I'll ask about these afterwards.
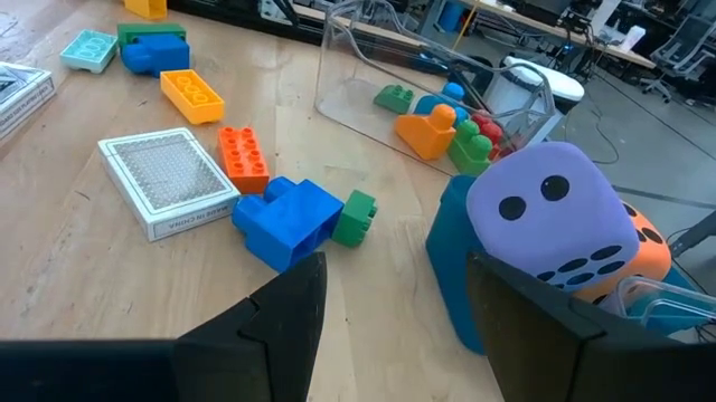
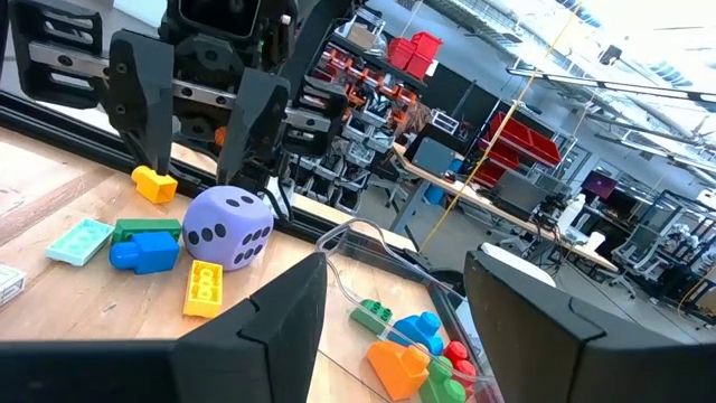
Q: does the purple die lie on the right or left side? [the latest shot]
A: left
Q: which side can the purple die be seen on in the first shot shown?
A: right
